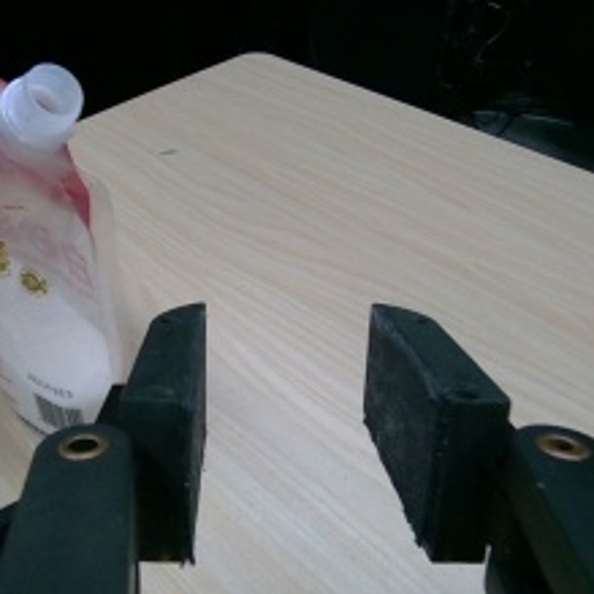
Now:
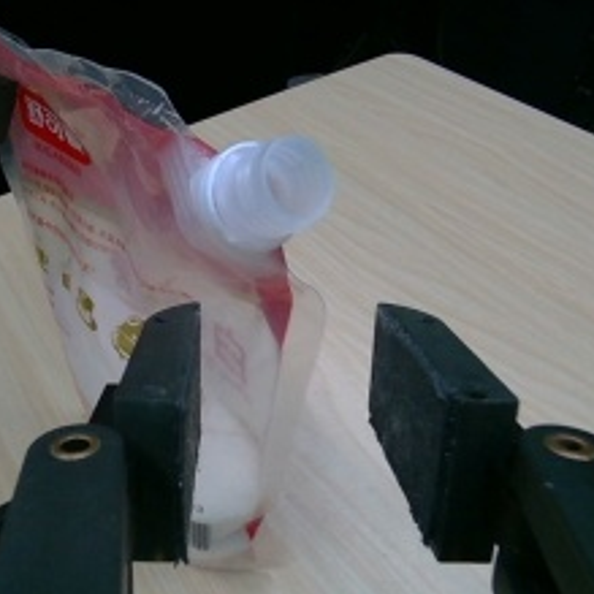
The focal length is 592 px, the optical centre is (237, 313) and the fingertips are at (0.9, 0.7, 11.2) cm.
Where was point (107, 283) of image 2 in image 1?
out of view
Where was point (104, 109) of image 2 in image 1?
out of view
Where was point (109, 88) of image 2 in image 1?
out of view
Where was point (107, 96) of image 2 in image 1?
out of view
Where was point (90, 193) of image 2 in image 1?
out of view
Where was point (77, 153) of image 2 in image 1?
out of view
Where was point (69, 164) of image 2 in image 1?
out of view
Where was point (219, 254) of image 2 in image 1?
[26, 159]
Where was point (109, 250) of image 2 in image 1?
out of view
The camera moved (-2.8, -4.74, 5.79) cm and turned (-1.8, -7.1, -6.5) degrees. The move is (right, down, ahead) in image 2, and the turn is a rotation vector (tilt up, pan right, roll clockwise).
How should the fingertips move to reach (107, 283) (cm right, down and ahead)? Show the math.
In image 1: out of view, so can't triangulate
Depth: about 18.0 cm
Right of the camera = (x - centre x) * depth / focal length = (107 - 237) * 18.0 / 592 = -4.0 cm
Down from the camera = (y - centre y) * depth / focal length = (283 - 313) * 18.0 / 592 = -0.9 cm
Offset = (right, down, depth) - fingertips = (-4.0, -0.9, 18.0) - (0.9, 0.7, 11.2) = (-4.9, -1.6, 6.8) cm
Between the fingers? no
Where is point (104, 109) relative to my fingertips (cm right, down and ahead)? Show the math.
In image 1: out of view, so can't triangulate
Depth: about 14.4 cm
Right of the camera = (x - centre x) * depth / focal length = (104 - 237) * 14.4 / 592 = -3.2 cm
Down from the camera = (y - centre y) * depth / focal length = (109 - 313) * 14.4 / 592 = -5.0 cm
Offset = (right, down, depth) - fingertips = (-3.2, -5.0, 14.4) - (0.9, 0.7, 11.2) = (-4.1, -5.7, 3.2) cm
Between the fingers? no
